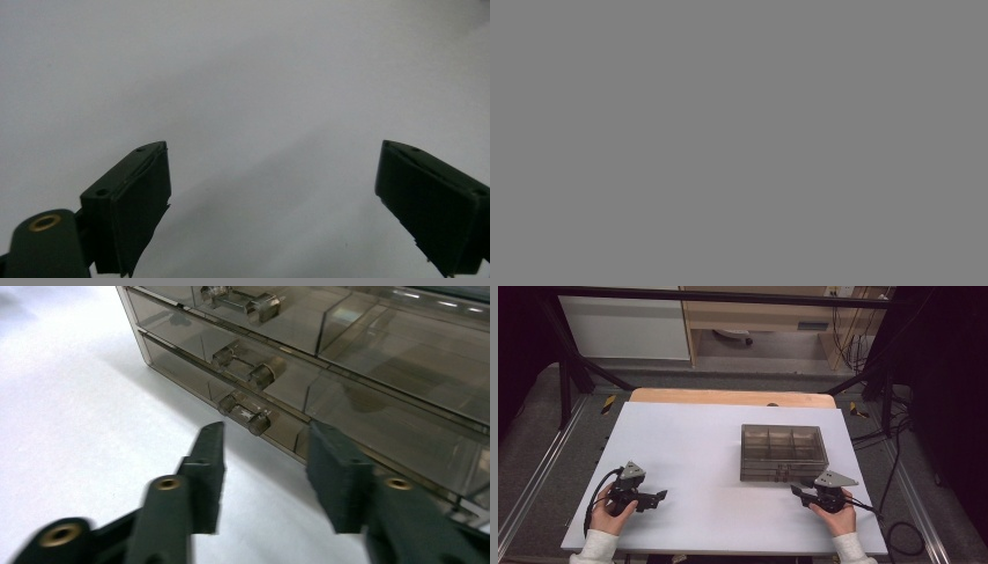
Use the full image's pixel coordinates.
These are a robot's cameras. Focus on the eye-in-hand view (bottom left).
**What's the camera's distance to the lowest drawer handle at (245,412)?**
6.0 inches

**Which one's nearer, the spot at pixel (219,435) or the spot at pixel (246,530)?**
the spot at pixel (219,435)

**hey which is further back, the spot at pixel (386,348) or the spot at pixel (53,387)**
the spot at pixel (53,387)

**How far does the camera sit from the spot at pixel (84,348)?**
9.5 inches

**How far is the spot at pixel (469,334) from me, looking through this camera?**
2.6 inches

